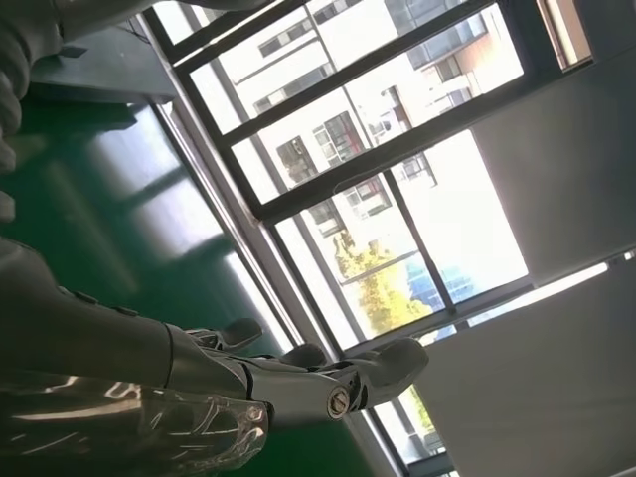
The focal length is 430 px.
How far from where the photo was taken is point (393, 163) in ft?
10.735

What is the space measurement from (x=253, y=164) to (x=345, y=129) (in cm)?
80.0

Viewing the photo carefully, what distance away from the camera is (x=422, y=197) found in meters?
3.327

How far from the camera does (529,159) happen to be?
2.893m

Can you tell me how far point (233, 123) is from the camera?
3.482m

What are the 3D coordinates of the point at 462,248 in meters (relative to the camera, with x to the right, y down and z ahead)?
(1.123, 0.082, 3.353)

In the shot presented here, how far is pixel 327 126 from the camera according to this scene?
3342mm

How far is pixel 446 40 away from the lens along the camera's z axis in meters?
3.026

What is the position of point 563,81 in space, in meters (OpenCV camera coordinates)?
(1.575, -1.003, 2.769)

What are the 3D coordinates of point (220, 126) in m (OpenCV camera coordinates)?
(-0.808, -0.921, 3.518)

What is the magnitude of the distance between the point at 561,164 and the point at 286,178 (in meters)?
1.975

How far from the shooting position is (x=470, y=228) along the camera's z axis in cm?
330.7

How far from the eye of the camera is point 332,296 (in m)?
3.681

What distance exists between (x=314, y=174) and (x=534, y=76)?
1.671 meters

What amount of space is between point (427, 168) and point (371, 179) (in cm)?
43.6

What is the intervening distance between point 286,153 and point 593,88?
2.139 meters

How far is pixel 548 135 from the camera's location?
284.2cm

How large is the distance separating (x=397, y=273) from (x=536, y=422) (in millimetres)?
1468
